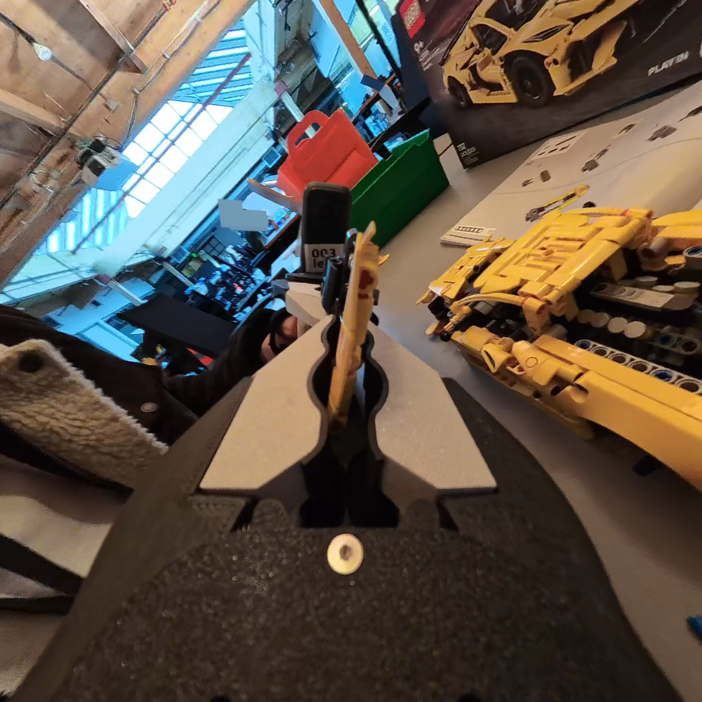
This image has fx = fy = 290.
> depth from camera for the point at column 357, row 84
4.61 metres
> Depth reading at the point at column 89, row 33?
3.05 metres
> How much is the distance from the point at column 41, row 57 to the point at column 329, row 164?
3.81 metres
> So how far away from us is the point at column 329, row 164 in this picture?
1.03 metres
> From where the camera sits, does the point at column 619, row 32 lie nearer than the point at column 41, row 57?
yep
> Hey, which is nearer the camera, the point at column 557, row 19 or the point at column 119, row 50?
the point at column 557, row 19
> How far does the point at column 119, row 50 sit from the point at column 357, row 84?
3.11 metres
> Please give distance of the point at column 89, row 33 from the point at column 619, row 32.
5.03 metres
